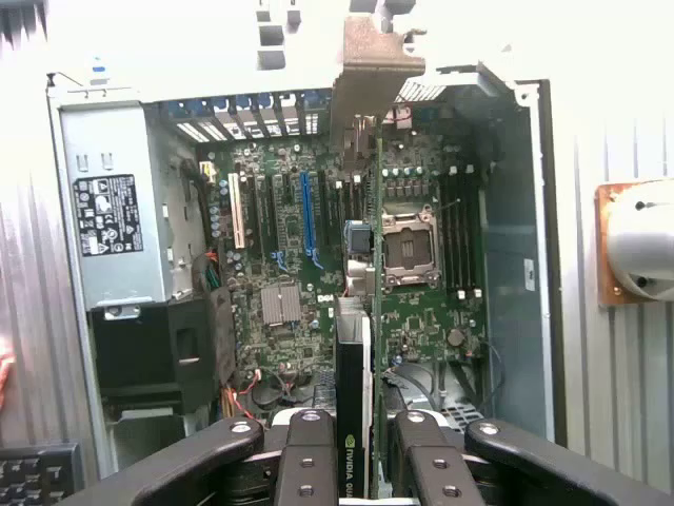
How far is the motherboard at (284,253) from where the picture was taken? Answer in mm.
305 mm

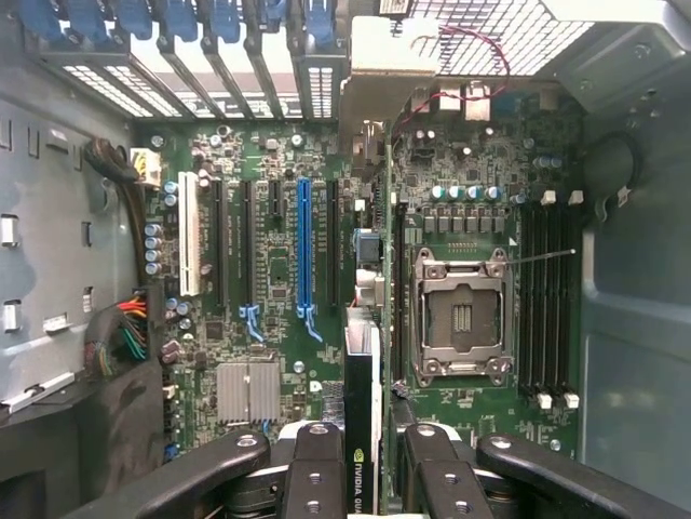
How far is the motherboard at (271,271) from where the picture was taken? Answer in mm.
311 mm

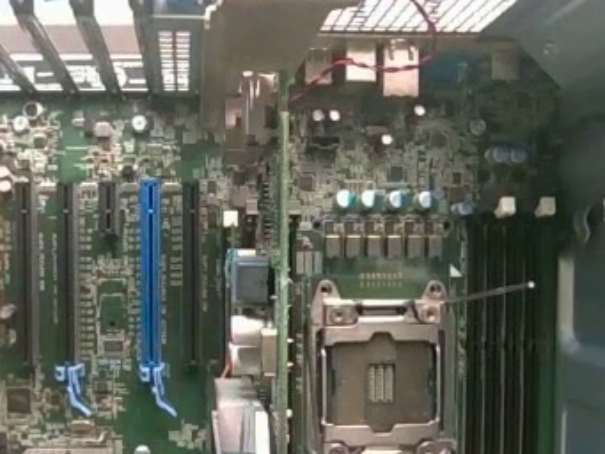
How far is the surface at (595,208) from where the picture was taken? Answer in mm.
348 mm

